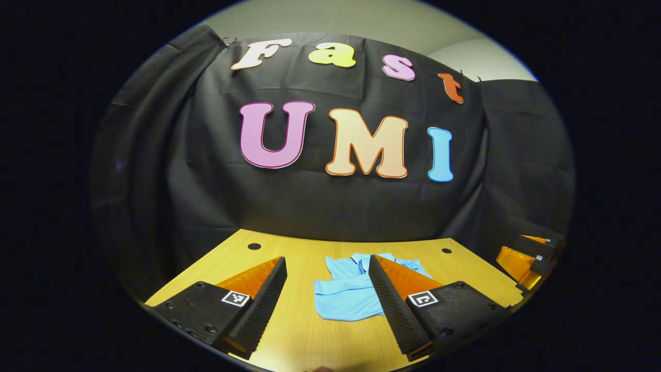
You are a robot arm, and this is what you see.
Range to point (262, 306)? I need it in cm. Tell me briefly.
Maybe 6.8 cm.

Estimate how far point (457, 250) lies from point (262, 306) in the physical scene. I need it in cm. Tell me briefly.
Approximately 77.1 cm.

How far away does point (457, 250) sit from the point where this was shot? I need it in cm. Tell me briefly.
Close to 50.9 cm.

Tell me how far into the scene point (424, 251) sits, measured from the camera. I need it in cm. Tell me briefly.
Looks like 54.8 cm.

